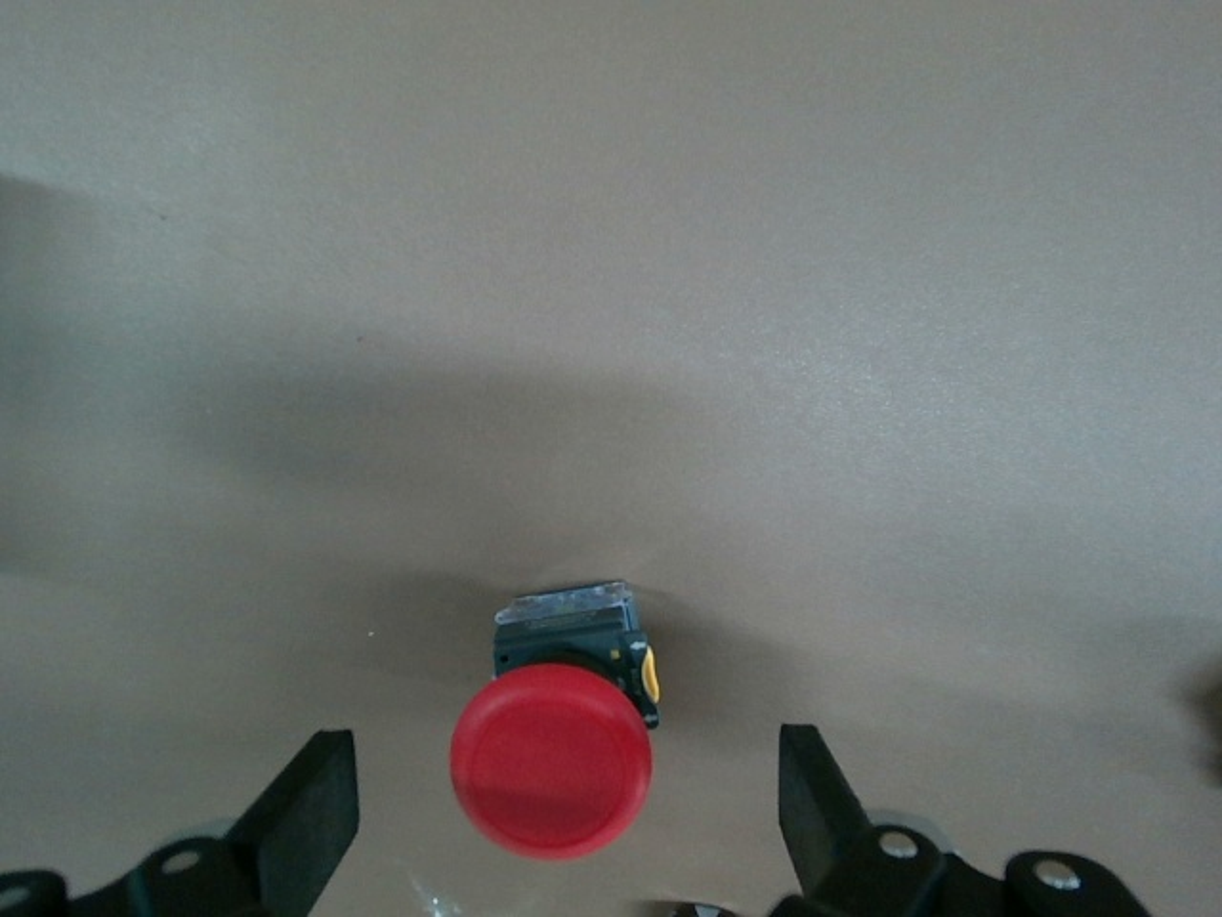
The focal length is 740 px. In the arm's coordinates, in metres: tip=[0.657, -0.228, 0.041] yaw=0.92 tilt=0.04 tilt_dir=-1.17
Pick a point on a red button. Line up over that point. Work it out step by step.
Red button: pixel (548, 749)
Spot straight below the gripper: (570, 746)
Error right in the image: about -0.001 m
Error up in the image: about 0.012 m
Image right, in the arm's axes = (cos(yaw), sin(yaw)) = (cos(0.92), sin(0.92)) = (0.606, 0.796)
Image up, in the arm's axes = (-sin(yaw), cos(yaw)) = (-0.796, 0.606)
Move = error right * image right + error up * image up = -0.001 * (0.606, 0.796) + 0.012 * (-0.796, 0.606) = (-0.010, 0.006) m
Goal = tip + move = (0.657, -0.228) + (-0.010, 0.006) = (0.647, -0.222) m
Distance to move = sqrt((-0.010)^2 + 0.006^2) = 0.012 m
Lined up before the move (within 0.02 m)? 0.012 < 0.02, so yes
